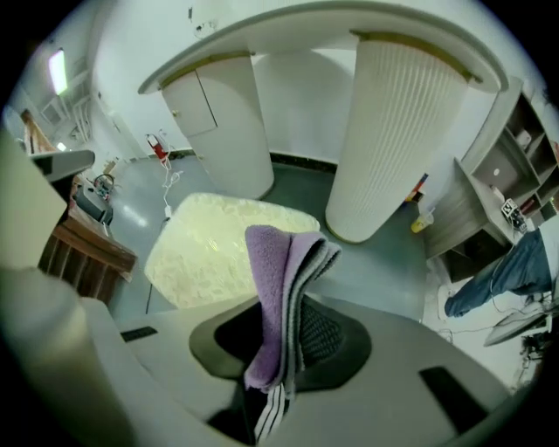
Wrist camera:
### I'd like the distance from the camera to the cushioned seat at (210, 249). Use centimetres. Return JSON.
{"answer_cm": 21.2}

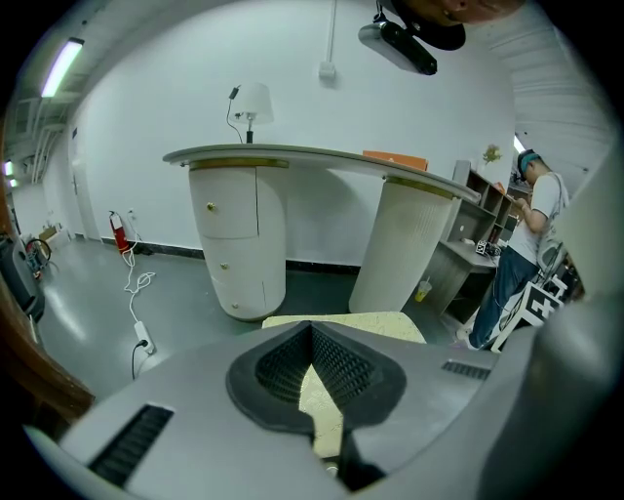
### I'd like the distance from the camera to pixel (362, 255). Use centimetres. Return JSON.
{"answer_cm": 108.9}

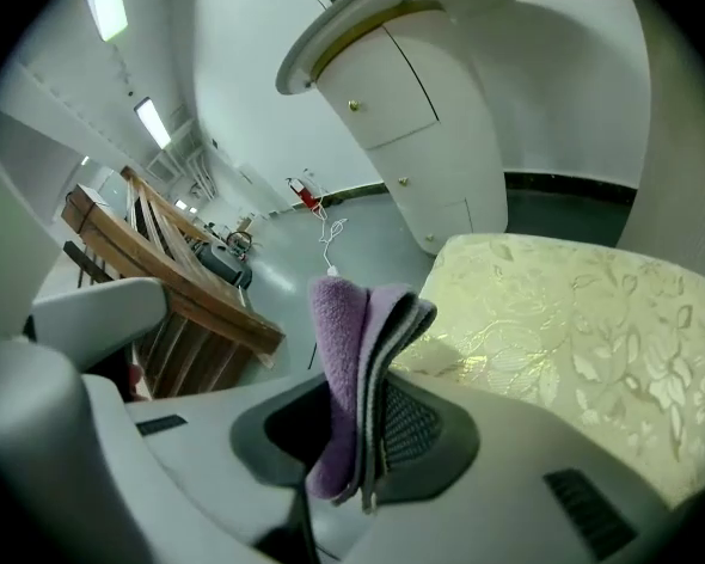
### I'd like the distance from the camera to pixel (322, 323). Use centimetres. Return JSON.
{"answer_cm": 8.9}

